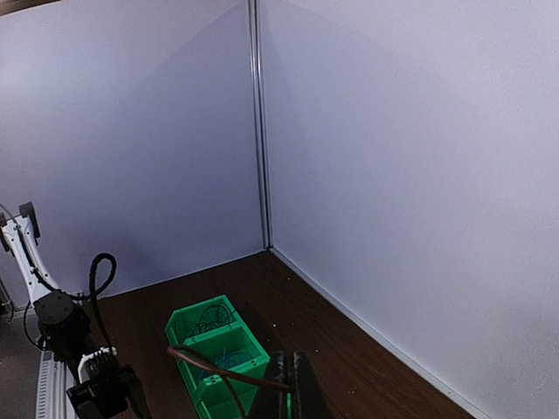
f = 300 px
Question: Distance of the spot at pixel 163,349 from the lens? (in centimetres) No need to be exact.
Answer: 64

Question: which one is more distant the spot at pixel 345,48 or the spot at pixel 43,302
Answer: spot at pixel 345,48

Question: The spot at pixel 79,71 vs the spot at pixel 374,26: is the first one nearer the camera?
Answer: nope

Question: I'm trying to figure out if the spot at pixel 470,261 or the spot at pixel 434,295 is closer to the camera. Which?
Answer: spot at pixel 470,261

